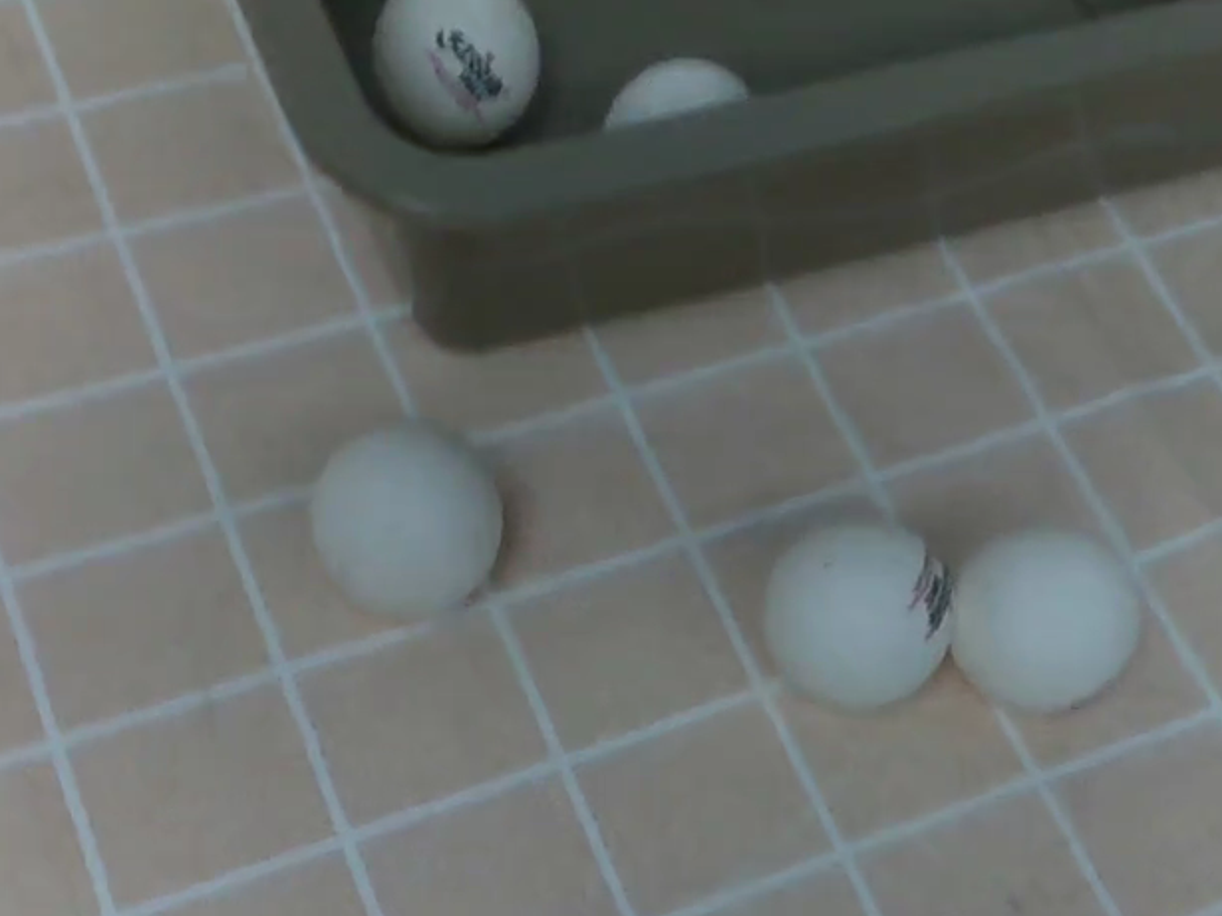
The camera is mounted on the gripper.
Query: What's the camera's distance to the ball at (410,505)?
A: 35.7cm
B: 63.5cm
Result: A: 35.7cm
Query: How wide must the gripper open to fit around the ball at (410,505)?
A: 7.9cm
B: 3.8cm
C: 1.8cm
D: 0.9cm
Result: B: 3.8cm
